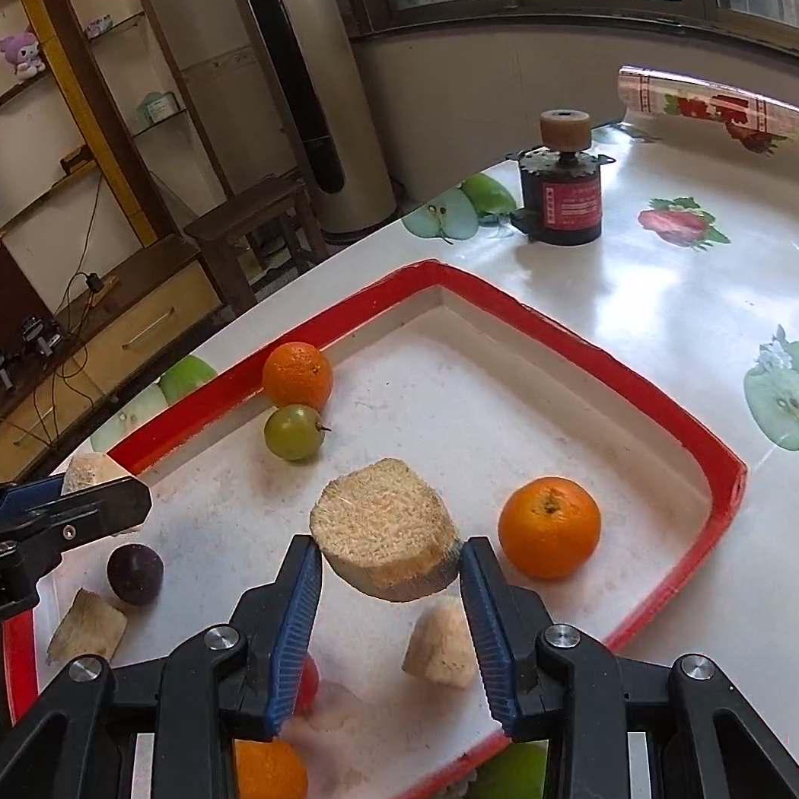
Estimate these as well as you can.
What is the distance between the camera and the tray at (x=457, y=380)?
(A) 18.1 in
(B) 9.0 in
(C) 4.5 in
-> (B)
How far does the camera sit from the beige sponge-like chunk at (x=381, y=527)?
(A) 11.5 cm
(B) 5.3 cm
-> (A)
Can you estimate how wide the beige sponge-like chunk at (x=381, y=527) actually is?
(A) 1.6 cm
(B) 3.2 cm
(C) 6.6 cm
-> (B)
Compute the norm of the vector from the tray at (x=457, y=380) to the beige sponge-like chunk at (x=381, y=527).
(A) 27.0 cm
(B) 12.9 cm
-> (B)
